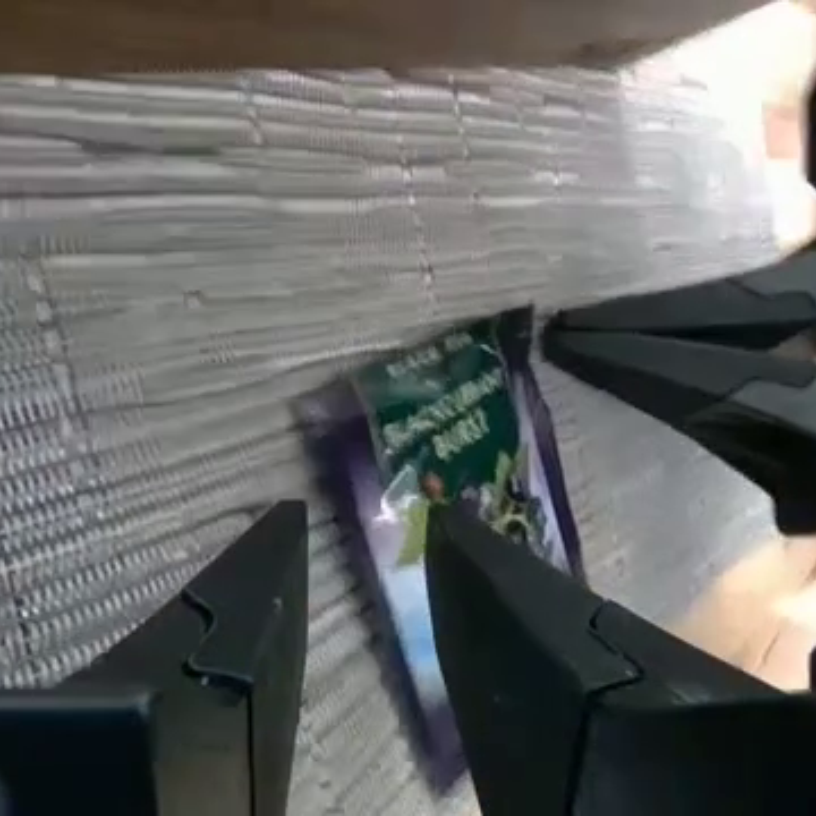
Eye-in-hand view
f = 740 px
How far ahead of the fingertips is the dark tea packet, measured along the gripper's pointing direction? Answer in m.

0.022m

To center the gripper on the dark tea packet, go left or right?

right

